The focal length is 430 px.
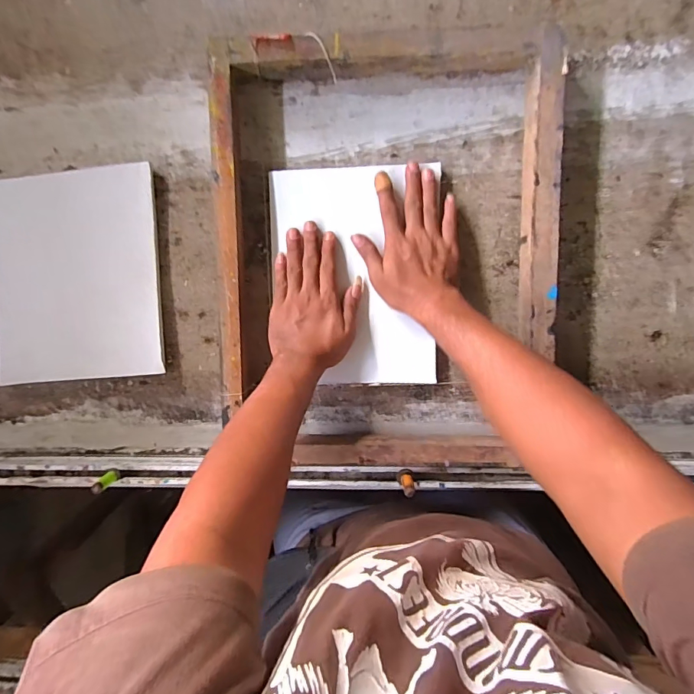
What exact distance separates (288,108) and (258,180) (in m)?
0.10

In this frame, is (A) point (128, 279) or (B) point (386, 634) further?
(A) point (128, 279)

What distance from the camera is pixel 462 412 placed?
0.57 m

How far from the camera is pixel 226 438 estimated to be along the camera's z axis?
1.269ft

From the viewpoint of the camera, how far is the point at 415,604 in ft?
1.08

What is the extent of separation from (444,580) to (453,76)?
543mm

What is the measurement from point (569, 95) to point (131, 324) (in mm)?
613

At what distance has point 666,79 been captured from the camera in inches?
20.28

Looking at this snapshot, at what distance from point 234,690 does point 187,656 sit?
0.100ft

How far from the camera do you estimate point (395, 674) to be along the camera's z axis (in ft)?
0.88

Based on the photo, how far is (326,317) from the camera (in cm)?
51.8

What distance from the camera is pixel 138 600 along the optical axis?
0.26 meters

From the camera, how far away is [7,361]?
1.781 ft

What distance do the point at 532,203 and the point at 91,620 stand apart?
1.811ft

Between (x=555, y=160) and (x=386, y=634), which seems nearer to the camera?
(x=386, y=634)

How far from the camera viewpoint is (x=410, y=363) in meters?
0.56

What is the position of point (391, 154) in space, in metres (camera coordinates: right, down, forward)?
(0.053, -0.244, 0.535)

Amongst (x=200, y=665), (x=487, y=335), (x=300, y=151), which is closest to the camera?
(x=200, y=665)

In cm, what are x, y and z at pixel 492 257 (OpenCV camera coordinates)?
(18.0, -11.5, 55.1)

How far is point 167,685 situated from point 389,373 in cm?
39.4

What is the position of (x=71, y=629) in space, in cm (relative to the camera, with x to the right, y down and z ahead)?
(-16.9, 17.1, 25.8)

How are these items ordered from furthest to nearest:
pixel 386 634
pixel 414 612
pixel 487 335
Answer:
pixel 487 335 > pixel 414 612 > pixel 386 634

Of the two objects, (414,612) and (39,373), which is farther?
(39,373)
